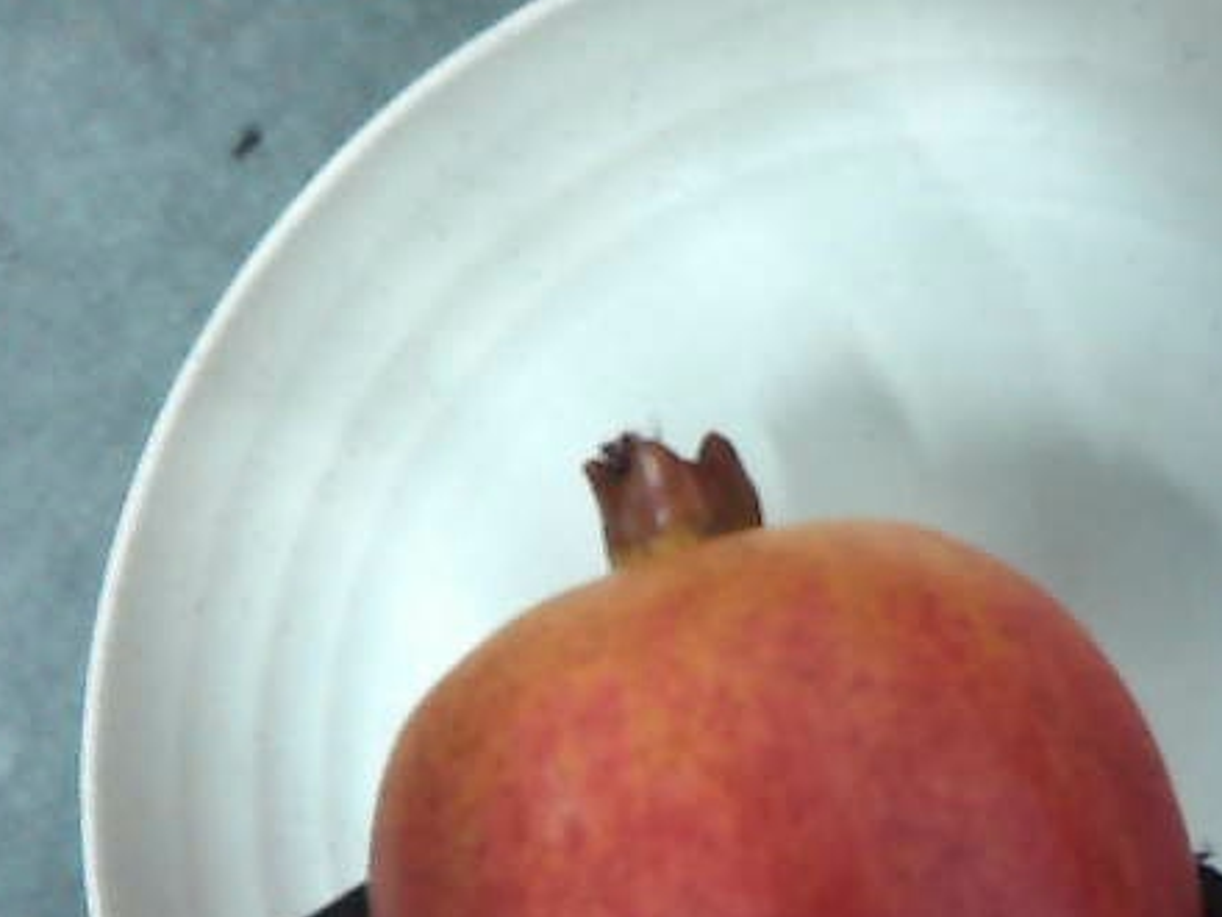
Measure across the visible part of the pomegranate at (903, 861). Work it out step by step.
True size ~ 6.6 cm
Edge pixels: (373, 861), (1192, 861)
Size in pixels = 1192 - 373 = 819 px
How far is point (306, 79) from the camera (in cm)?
16.5
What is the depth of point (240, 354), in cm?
14.2
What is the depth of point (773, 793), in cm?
8.8
